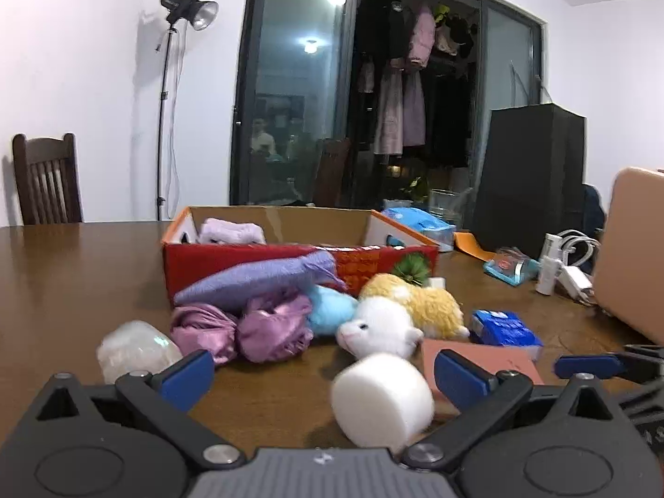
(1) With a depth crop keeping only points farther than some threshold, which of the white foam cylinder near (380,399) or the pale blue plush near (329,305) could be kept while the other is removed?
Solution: The pale blue plush
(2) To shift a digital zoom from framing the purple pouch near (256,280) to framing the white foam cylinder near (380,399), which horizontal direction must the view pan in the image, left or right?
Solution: Right
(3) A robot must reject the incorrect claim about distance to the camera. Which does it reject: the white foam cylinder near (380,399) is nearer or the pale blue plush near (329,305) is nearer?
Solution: The pale blue plush is nearer
